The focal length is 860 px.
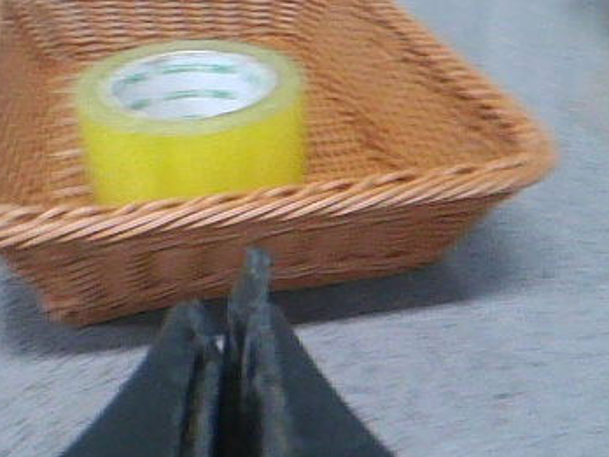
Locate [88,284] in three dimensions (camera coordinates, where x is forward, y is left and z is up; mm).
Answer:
(323, 82, -21)

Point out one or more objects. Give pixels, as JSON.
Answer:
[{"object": "brown basket", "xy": [251, 237]}]

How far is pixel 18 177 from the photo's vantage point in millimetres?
385

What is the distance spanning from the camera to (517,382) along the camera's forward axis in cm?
32.6

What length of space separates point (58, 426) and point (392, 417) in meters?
0.12

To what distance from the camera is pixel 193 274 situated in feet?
1.09

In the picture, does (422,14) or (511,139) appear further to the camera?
(422,14)

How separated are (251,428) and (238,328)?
21 millimetres

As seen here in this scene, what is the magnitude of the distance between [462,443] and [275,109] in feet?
0.52

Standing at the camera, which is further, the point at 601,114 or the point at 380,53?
the point at 601,114

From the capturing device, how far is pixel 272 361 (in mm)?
98

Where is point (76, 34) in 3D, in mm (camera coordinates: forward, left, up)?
(565, 155, 131)

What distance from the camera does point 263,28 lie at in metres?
0.59

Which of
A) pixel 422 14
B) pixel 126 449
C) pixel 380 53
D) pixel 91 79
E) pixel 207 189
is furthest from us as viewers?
pixel 422 14

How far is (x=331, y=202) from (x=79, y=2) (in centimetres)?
33.3

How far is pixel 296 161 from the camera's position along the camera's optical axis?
0.40m

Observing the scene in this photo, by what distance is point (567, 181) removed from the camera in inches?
17.84

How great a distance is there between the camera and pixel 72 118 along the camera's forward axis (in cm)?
49.2
